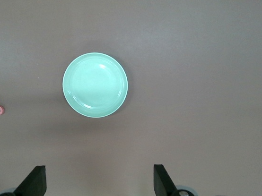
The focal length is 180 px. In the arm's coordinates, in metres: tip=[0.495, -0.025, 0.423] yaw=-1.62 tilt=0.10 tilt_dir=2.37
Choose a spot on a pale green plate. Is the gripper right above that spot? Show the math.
Pale green plate: at (95, 85)
Where the gripper would land: (115, 95)
Offset right in the image ≈ -0.064 m
Offset up in the image ≈ 0.031 m
Image right, in the arm's axes = (cos(yaw), sin(yaw)) = (cos(-1.62), sin(-1.62)) = (-0.049, -0.999)
Image up, in the arm's axes = (-sin(yaw), cos(yaw)) = (0.999, -0.049)
Move = offset right × image right + offset up × image up = -0.064 × (-0.049, -0.999) + 0.031 × (0.999, -0.049) = (0.034, 0.062) m
New position = tip + move = (0.495, -0.025) + (0.034, 0.062) = (0.529, 0.037) m
Length of the move = √(0.034² + 0.062²) = 0.071 m
Lined up (within 0.02 m)? 0.071 ≥ 0.02, so no
